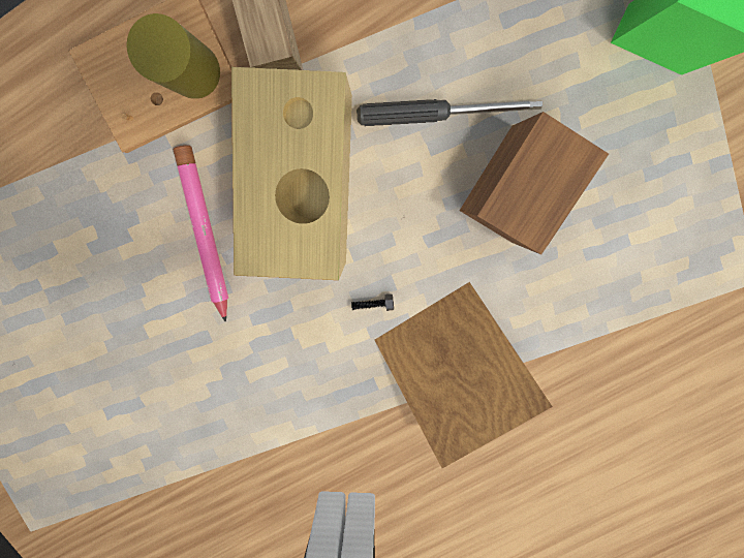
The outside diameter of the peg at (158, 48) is 41 millimetres.
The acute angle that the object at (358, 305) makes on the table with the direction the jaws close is 7 deg.
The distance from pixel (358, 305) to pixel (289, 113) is 160 millimetres.
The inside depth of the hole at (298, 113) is 11 millimetres.
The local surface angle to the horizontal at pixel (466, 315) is 33 deg.
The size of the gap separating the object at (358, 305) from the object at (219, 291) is 103 millimetres.
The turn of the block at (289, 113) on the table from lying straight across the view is 87 deg.
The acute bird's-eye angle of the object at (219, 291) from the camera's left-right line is 80 deg.
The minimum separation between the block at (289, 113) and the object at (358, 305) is 32 millimetres.
